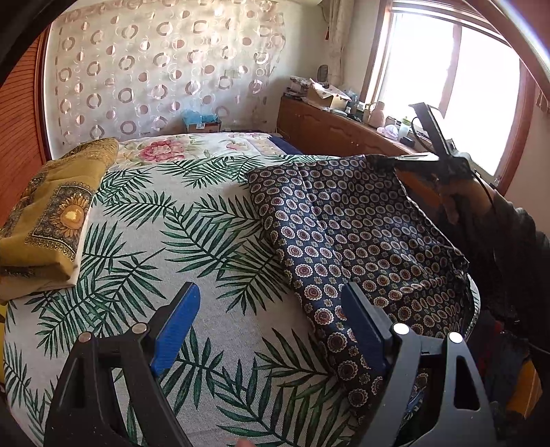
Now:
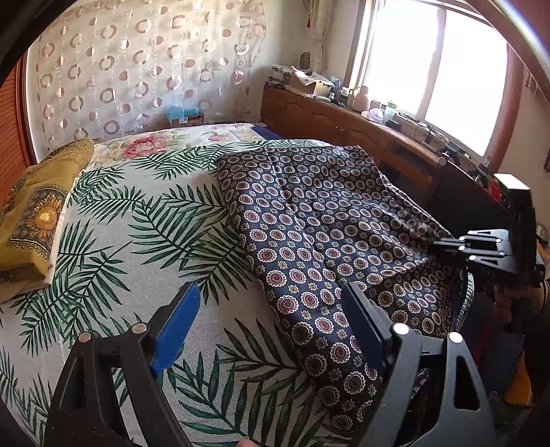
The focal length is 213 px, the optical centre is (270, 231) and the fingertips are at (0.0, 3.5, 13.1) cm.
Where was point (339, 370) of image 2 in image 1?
[368, 375]
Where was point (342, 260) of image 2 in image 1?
[366, 277]
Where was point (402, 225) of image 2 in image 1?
[418, 245]
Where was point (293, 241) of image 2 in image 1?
[325, 258]
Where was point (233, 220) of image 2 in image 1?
[269, 235]
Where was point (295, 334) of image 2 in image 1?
[330, 343]
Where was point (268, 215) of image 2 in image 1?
[302, 232]
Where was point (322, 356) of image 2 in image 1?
[354, 362]
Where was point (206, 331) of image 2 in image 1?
[245, 339]
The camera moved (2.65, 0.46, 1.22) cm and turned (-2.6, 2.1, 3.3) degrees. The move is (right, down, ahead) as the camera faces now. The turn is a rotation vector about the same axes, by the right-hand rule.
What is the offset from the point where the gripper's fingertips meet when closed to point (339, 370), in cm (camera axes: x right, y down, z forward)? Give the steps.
Same point in image 1: (368, 375)
Lens distortion: too large to triangulate
Estimated depth ≈ 11.1 cm
Right of the camera ≈ 4.5 cm
Down from the camera ≈ 9.1 cm
From the fingertips = (right, down, depth) − fingertips = (4.5, 9.1, 11.1) − (0.0, 3.5, 13.1) = (4.5, 5.6, -2.0) cm
Between the fingers? no
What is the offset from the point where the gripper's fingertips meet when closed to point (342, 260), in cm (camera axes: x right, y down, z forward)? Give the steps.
Same point in image 1: (366, 277)
Lens distortion: too large to triangulate
Estimated depth ≈ 19.9 cm
Right of the camera ≈ 7.1 cm
Down from the camera ≈ 2.8 cm
From the fingertips = (right, down, depth) − fingertips = (7.1, 2.8, 19.9) − (0.0, 3.5, 13.1) = (7.1, -0.7, 6.8) cm
Between the fingers? no
